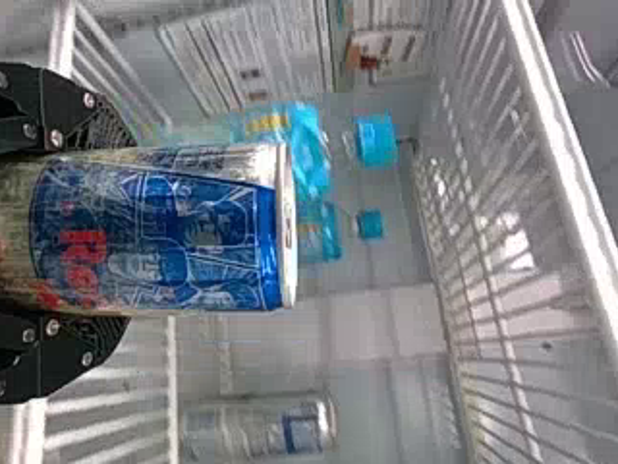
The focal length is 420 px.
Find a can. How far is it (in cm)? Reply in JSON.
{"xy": [128, 231], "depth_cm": 11.6}
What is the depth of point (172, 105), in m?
0.449
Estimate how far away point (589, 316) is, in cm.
19.9
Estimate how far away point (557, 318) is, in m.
0.237
